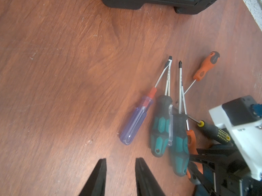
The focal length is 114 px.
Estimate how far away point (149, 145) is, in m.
0.22
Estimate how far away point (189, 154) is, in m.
0.22
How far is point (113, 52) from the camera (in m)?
0.19
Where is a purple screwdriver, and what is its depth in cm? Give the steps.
Position in the image: (135, 121)
Edge pixels: (123, 143), (172, 57)
Size in pixels = √((172 - 123)² + (143 - 57)²) = 99 px
True size ≈ 17.9 cm
Depth = focal length × true size / size in pixels = 114 × 17.9 / 99 = 20.6 cm
